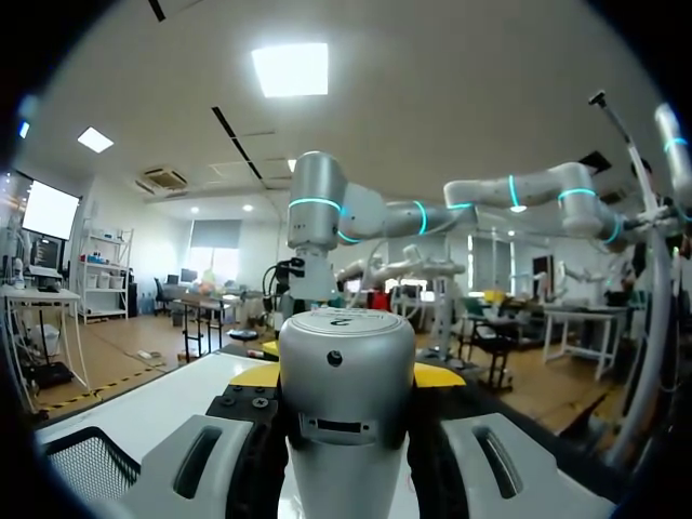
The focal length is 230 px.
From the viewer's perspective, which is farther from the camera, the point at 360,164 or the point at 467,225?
the point at 360,164

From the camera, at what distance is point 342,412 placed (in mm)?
66

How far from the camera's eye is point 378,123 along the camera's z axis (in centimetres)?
203.7

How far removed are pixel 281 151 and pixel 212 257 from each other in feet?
10.785

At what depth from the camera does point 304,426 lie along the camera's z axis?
0.225ft

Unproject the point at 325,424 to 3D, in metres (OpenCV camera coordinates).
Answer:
(-0.009, 0.055, 0.066)

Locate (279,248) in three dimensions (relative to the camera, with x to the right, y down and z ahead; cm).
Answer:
(-158.8, -42.7, 488.8)

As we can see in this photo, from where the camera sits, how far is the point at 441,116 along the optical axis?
69.93 inches

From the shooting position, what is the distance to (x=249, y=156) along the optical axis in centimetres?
261.2

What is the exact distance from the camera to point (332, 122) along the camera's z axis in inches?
80.77

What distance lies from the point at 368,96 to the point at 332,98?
32.9 cm

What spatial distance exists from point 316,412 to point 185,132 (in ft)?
10.163

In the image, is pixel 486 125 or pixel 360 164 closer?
pixel 486 125

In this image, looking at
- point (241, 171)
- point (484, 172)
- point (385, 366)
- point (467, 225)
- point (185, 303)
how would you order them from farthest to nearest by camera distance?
point (241, 171) → point (484, 172) → point (185, 303) → point (467, 225) → point (385, 366)

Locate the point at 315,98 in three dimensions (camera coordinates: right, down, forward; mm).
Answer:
(-335, -1560, 1682)

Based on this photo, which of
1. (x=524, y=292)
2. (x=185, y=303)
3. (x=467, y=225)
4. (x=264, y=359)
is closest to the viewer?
(x=264, y=359)

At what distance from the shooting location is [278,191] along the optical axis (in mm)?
3699

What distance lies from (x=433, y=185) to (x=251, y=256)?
3941mm

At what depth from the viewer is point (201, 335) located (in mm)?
1691

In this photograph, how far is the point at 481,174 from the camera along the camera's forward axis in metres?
2.714

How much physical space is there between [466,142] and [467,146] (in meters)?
0.082

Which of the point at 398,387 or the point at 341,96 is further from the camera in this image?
the point at 341,96

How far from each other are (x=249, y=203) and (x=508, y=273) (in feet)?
18.723
